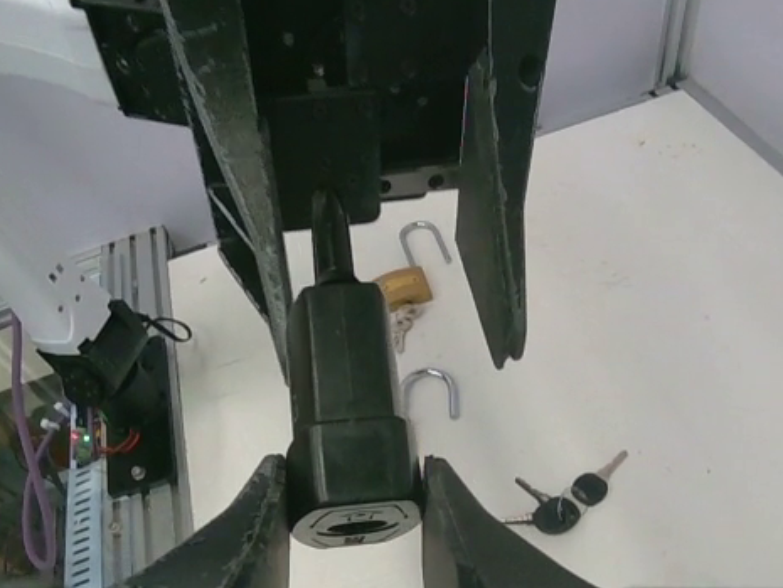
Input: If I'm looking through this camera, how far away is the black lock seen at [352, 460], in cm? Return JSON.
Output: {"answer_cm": 13.8}
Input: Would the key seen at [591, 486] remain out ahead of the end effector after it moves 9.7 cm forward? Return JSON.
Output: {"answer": true}
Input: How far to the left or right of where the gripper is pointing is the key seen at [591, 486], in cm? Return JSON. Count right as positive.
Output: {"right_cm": 18.7}
